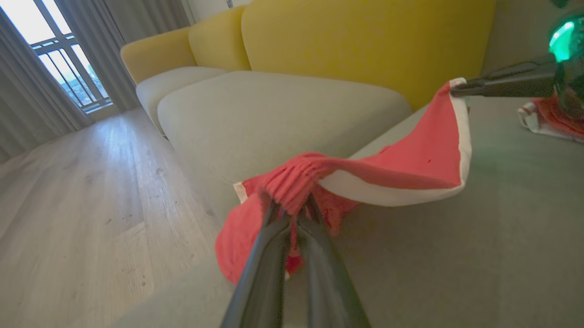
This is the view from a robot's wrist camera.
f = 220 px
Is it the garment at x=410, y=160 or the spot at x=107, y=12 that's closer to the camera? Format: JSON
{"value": "garment at x=410, y=160"}
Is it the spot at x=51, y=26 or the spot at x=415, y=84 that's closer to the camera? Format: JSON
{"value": "spot at x=415, y=84"}
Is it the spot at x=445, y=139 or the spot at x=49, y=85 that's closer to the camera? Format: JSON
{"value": "spot at x=445, y=139"}
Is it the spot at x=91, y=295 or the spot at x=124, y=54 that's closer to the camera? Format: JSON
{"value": "spot at x=91, y=295"}
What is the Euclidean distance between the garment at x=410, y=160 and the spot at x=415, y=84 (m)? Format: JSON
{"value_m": 0.50}
